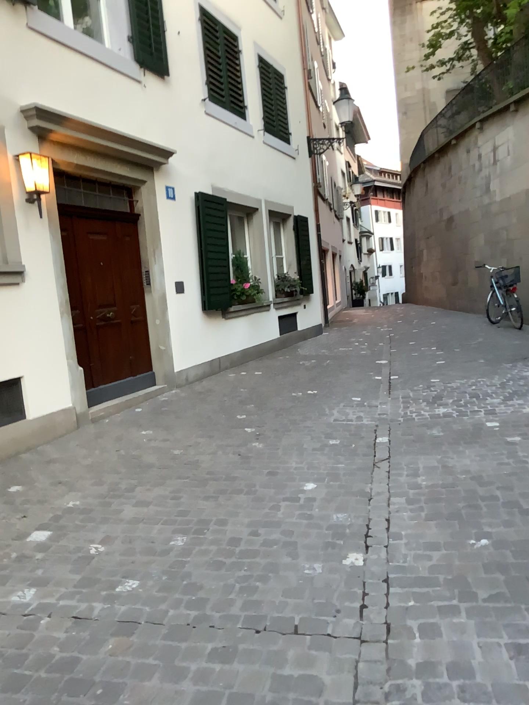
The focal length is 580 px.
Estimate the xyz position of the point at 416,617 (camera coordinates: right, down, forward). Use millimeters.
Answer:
(575, 1025, 2203)

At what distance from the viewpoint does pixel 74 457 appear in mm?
4387

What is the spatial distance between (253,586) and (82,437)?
284 cm

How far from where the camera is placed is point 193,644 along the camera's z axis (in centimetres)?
213

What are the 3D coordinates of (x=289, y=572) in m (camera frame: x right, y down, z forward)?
(0.12, 1.01, 2.60)

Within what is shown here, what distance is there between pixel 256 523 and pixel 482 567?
1162 millimetres

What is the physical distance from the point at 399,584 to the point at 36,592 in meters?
1.57

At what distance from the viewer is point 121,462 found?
421 cm

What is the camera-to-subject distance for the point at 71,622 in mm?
2312

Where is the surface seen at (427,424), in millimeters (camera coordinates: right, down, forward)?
(1306, 633, 4664)

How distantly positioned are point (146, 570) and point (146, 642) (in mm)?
541

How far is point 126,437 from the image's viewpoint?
4.83 m

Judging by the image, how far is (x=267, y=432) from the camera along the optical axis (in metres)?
4.82

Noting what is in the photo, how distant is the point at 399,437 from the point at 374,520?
143cm

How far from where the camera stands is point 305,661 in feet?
6.61

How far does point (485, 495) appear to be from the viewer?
319 cm

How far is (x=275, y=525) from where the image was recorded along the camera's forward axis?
3.08 m
